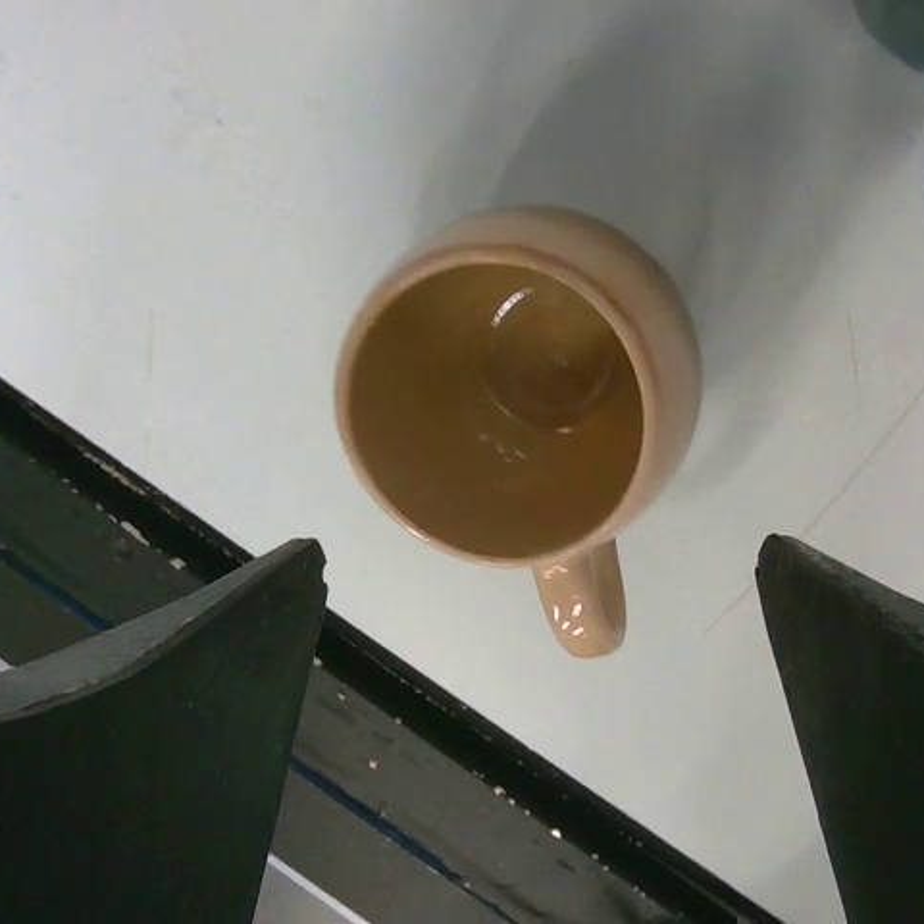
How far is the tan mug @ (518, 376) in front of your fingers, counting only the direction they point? 11.1 centimeters
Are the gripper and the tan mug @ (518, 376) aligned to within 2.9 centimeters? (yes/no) no
